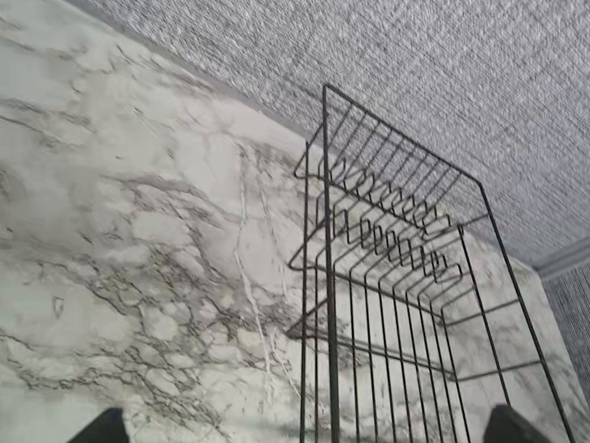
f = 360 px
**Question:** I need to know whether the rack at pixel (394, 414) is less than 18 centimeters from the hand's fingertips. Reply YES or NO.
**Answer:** NO

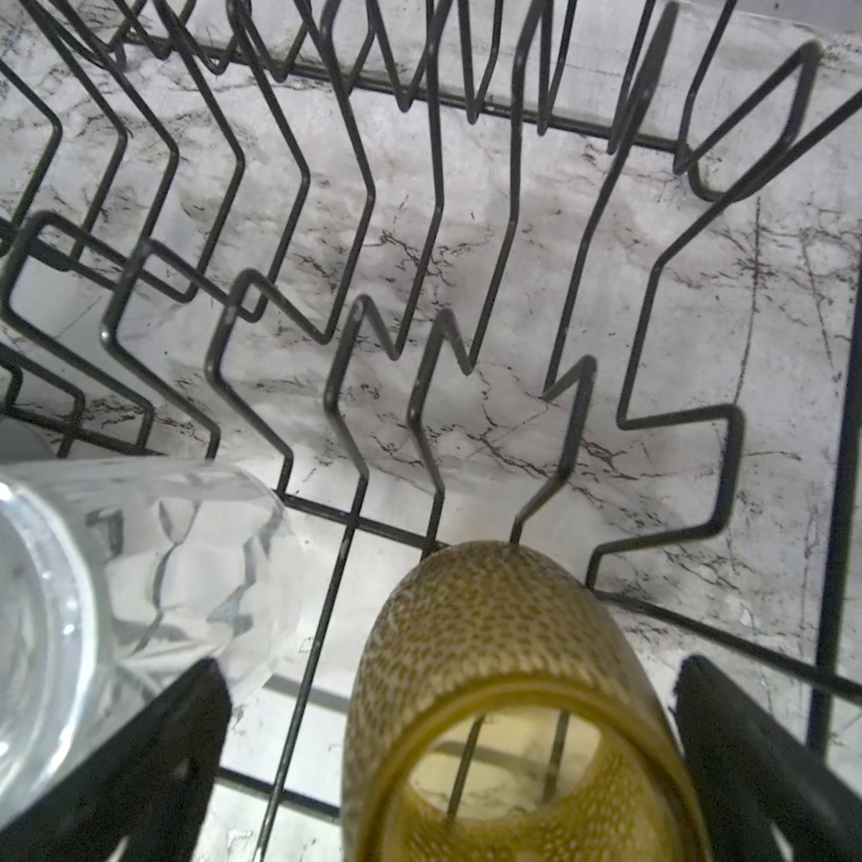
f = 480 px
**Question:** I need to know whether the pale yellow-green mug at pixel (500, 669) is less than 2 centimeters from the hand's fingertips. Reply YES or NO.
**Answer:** NO

